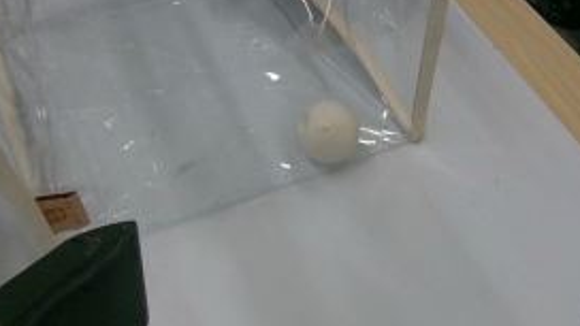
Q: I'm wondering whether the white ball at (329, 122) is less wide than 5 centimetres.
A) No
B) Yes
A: B
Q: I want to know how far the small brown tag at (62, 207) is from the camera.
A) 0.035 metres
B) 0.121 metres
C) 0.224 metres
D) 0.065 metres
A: C
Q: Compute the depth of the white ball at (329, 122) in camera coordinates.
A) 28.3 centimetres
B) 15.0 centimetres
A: A
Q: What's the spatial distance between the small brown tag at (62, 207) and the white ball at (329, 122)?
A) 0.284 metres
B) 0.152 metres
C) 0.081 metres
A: B
